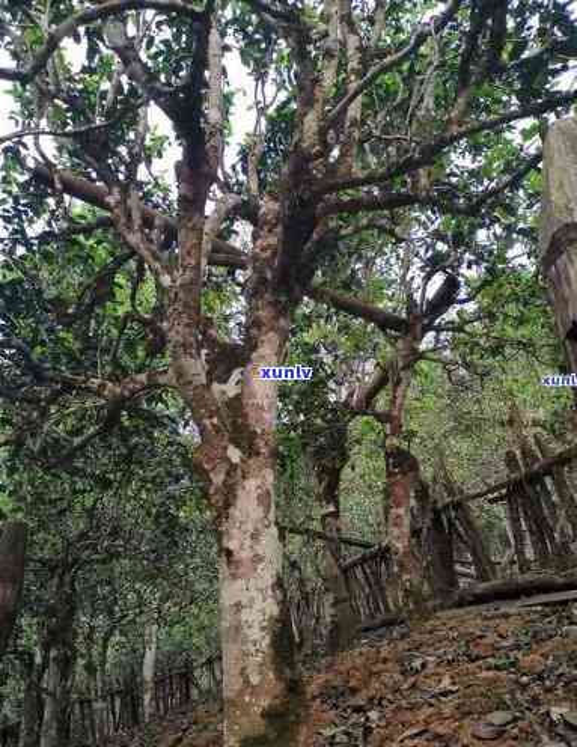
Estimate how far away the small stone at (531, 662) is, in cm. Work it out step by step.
Edge pixels: (518, 664), (545, 664)
Actual span ≈ 20.1 cm
Span in the image = 545 - 518 = 27 px
Focal length ≈ 630 px
Depth = focal length · actual span / span in the image = 630 · 20.1 / 27 = 469.0 cm
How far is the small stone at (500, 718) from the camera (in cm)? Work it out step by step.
Edge pixels: (485, 718), (514, 718)
Actual span ≈ 17.7 cm
Span in the image = 514 - 485 = 29 px
Depth = focal length · actual span / span in the image = 630 · 17.7 / 29 = 384.5 cm
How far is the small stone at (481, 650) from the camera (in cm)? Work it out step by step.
Edge pixels: (468, 651), (494, 651)
Actual span ≈ 23.0 cm
Span in the image = 494 - 468 = 26 px
Depth = focal length · actual span / span in the image = 630 · 23.0 / 26 = 557.3 cm
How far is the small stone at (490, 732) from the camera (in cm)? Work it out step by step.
Edge pixels: (474, 725), (501, 734)
Actual span ≈ 17.1 cm
Span in the image = √((501 - 474)² + (734 - 725)²) = 28 px
Depth = focal length · actual span / span in the image = 630 · 17.1 / 28 = 384.8 cm
